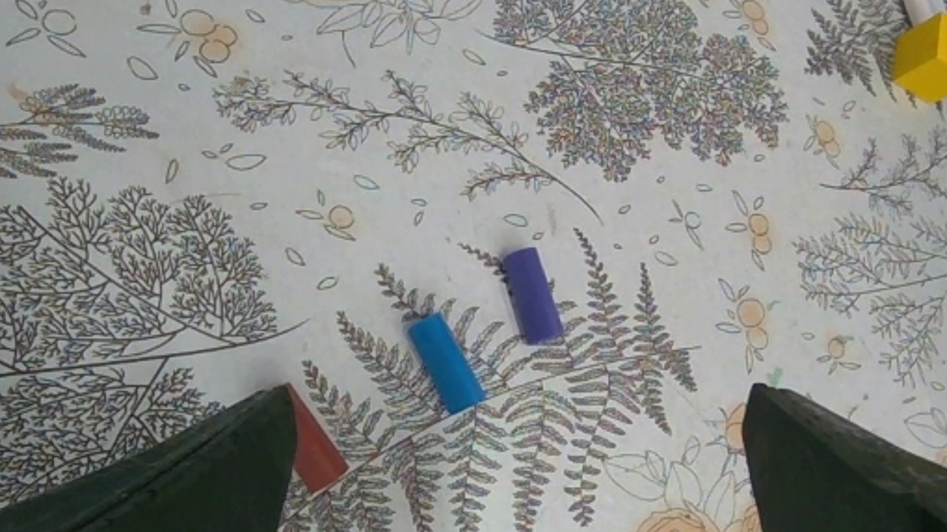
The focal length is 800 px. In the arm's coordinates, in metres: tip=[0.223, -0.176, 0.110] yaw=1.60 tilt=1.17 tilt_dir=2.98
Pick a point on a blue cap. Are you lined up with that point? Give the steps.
Blue cap: pixel (430, 335)
Going straight down, the gripper lands at: (382, 446)
Offset right in the picture ≈ 0.012 m
Offset up in the picture ≈ 0.033 m
Picture right, in the arm's axes = (cos(yaw), sin(yaw)) = (cos(1.60), sin(1.60)) = (-0.029, 1.000)
Picture up, in the arm's axes = (-sin(yaw), cos(yaw)) = (-1.000, -0.029)
Move = offset right × picture right + offset up × picture up = 0.012 × (-0.029, 1.000) + 0.033 × (-1.000, -0.029) = (-0.033, 0.011) m
Goal = tip + move = (0.223, -0.176) + (-0.033, 0.011) = (0.190, -0.165) m
Distance to move = √((-0.033)² + 0.011²) = 0.035 m
Lined up (within 0.02 m)? 0.035 ≥ 0.02, so no
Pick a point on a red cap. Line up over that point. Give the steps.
Red cap: pixel (320, 464)
Going straight down, the gripper lands at: (382, 446)
Offset right in the picture ≈ -0.018 m
Offset up in the picture ≈ -0.006 m
Picture right, in the arm's axes = (cos(yaw), sin(yaw)) = (cos(1.60), sin(1.60)) = (-0.029, 1.000)
Picture up, in the arm's axes = (-sin(yaw), cos(yaw)) = (-1.000, -0.029)
Move = offset right × picture right + offset up × picture up = -0.018 × (-0.029, 1.000) + (-0.006) × (-1.000, -0.029) = (0.007, -0.018) m
Goal = tip + move = (0.223, -0.176) + (0.007, -0.018) = (0.230, -0.194) m
Distance to move = √(0.007² + (-0.018)²) = 0.019 m
Lined up already (within 0.02 m)? 0.019 < 0.02, so yes
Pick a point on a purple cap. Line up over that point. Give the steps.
Purple cap: pixel (523, 265)
Going straight down, the gripper lands at: (382, 446)
Offset right in the picture ≈ 0.042 m
Offset up in the picture ≈ 0.059 m
Picture right, in the arm's axes = (cos(yaw), sin(yaw)) = (cos(1.60), sin(1.60)) = (-0.029, 1.000)
Picture up, in the arm's axes = (-sin(yaw), cos(yaw)) = (-1.000, -0.029)
Move = offset right × picture right + offset up × picture up = 0.042 × (-0.029, 1.000) + 0.059 × (-1.000, -0.029) = (-0.060, 0.040) m
Goal = tip + move = (0.223, -0.176) + (-0.060, 0.040) = (0.163, -0.136) m
Distance to move = √((-0.060)² + 0.040²) = 0.072 m
Lined up already (within 0.02 m)? 0.072 ≥ 0.02, so no
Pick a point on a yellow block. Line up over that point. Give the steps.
Yellow block: pixel (940, 45)
Going straight down, the gripper lands at: (382, 446)
Offset right in the picture ≈ 0.229 m
Offset up in the picture ≈ 0.178 m
Picture right, in the arm's axes = (cos(yaw), sin(yaw)) = (cos(1.60), sin(1.60)) = (-0.029, 1.000)
Picture up, in the arm's axes = (-sin(yaw), cos(yaw)) = (-1.000, -0.029)
Move = offset right × picture right + offset up × picture up = 0.229 × (-0.029, 1.000) + 0.178 × (-1.000, -0.029) = (-0.185, 0.224) m
Goal = tip + move = (0.223, -0.176) + (-0.185, 0.224) = (0.038, 0.048) m
Distance to move = √((-0.185)² + 0.224²) = 0.291 m
Lined up already (within 0.02 m)? 0.291 ≥ 0.02, so no
